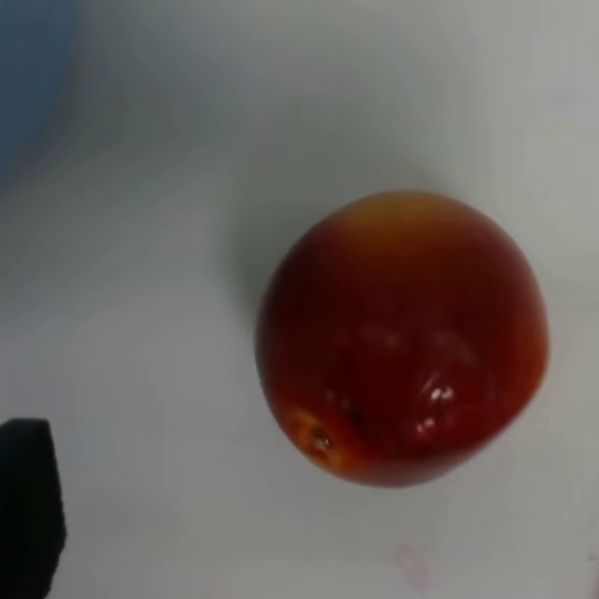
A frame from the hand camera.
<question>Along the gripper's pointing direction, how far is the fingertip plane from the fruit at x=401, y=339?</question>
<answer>6.0 centimeters</answer>
